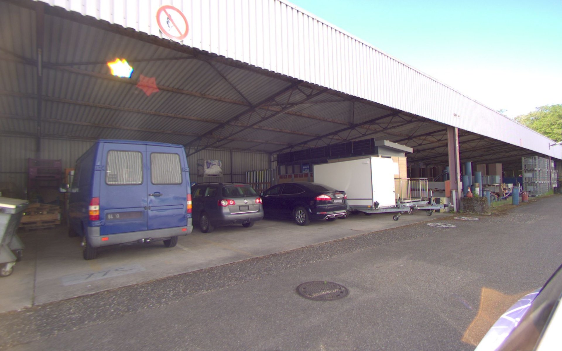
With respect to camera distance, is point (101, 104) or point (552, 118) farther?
point (552, 118)

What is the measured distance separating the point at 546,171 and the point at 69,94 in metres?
36.7

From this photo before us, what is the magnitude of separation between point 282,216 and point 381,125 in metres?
9.16

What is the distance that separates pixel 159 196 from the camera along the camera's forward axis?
5829 mm

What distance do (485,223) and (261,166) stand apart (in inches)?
655

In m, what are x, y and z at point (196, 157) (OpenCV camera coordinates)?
(-5.70, -0.98, 20.45)

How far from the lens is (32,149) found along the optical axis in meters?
14.8

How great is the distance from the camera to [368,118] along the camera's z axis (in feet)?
57.6

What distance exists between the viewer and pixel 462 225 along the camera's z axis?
9555mm

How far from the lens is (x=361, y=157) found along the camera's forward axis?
11.2 m

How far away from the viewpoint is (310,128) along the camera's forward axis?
18.7 metres

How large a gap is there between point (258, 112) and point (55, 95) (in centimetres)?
824

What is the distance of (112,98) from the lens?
450 inches

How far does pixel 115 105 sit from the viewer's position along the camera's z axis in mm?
12189

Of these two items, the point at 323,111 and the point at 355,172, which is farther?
the point at 323,111

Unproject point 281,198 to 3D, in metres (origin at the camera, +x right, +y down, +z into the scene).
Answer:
(0.14, 0.92, 10.77)

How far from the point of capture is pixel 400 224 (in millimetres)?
9566

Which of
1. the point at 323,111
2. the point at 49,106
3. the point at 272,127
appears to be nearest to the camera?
the point at 49,106

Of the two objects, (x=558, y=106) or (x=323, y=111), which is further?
(x=558, y=106)

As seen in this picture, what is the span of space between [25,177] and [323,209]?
49.5ft

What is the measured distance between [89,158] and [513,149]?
44360 millimetres

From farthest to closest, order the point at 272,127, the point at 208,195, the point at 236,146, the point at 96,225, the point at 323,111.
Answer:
the point at 236,146
the point at 272,127
the point at 323,111
the point at 208,195
the point at 96,225

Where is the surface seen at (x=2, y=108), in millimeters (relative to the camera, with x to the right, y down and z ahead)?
(-10979, -2430, 11599)
